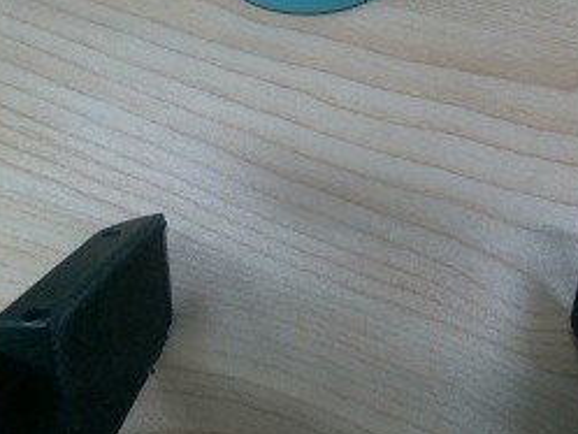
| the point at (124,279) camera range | 72 mm |
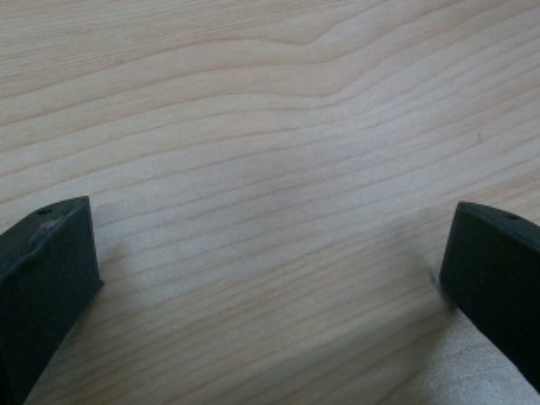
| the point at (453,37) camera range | 146 mm |
